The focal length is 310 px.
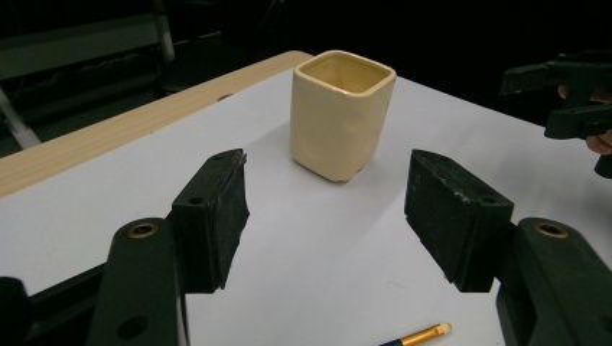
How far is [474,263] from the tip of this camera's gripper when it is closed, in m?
0.050

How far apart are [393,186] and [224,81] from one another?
0.358 metres

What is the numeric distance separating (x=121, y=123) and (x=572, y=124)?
1.638 ft

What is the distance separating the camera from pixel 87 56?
1.386 m

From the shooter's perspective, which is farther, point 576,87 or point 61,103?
point 61,103

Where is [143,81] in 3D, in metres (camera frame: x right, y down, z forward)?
(-0.929, -0.526, 1.799)

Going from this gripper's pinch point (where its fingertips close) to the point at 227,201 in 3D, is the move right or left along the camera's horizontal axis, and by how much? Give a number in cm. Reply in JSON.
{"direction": "left", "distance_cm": 3.2}

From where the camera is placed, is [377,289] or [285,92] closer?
[377,289]

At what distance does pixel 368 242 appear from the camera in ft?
0.941

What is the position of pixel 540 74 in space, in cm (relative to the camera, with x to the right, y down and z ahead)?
(22.1, -9.1, 28.9)

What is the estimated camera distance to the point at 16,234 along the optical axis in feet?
0.882

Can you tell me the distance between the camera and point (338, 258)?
27.2 centimetres

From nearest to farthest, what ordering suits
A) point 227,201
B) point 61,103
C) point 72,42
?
1. point 227,201
2. point 72,42
3. point 61,103

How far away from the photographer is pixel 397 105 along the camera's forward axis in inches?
19.01

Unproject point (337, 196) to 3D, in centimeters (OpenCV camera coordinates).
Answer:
(3.4, 2.6, 32.8)

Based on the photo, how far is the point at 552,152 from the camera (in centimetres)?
41.8

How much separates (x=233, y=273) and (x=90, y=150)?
0.890 ft

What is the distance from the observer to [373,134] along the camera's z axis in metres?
0.324

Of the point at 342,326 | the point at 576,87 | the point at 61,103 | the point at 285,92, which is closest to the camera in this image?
the point at 342,326

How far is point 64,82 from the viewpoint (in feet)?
5.649

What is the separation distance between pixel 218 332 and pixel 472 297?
0.201 metres

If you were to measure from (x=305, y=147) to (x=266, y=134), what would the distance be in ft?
0.293

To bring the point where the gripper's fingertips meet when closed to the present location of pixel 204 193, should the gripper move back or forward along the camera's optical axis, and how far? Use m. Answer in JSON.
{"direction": "back", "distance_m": 0.034}

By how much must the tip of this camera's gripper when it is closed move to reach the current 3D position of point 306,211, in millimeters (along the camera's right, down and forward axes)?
(-8, 32, 198)

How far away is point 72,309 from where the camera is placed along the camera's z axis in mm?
63

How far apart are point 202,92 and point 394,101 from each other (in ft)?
1.020

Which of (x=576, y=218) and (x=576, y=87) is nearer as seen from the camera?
(x=576, y=87)
